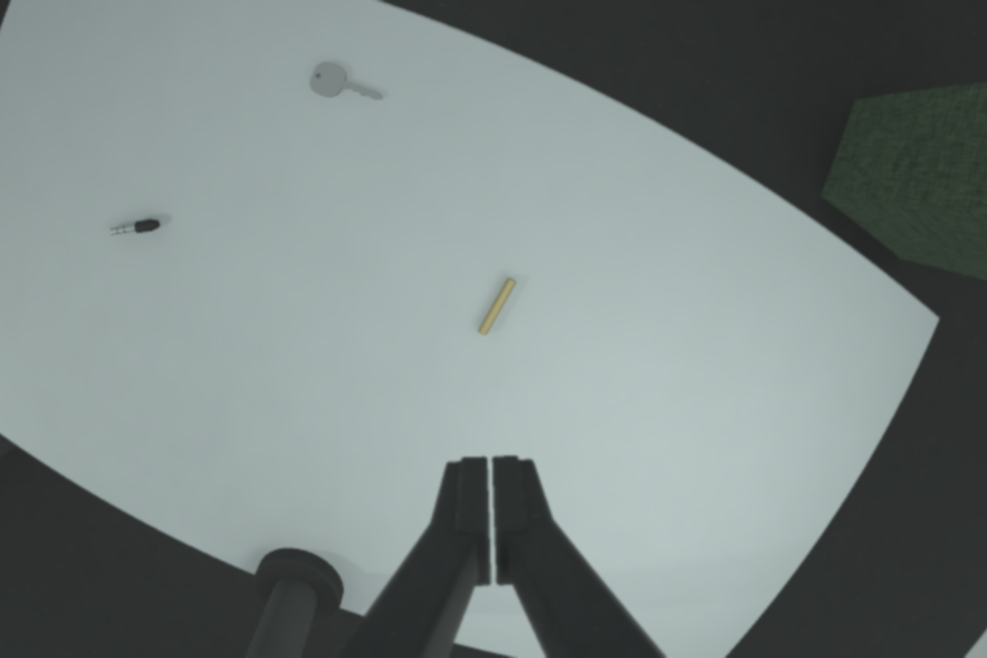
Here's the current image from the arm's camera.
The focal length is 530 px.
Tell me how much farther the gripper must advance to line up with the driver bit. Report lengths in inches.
10.5 inches
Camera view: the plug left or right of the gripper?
left
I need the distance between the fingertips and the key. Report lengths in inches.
13.0 inches
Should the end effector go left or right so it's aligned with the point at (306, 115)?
left
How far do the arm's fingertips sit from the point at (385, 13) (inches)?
13.9 inches
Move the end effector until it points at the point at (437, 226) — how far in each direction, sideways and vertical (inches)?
left 1.4 inches; up 1.8 inches
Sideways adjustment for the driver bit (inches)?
right 0.4 inches
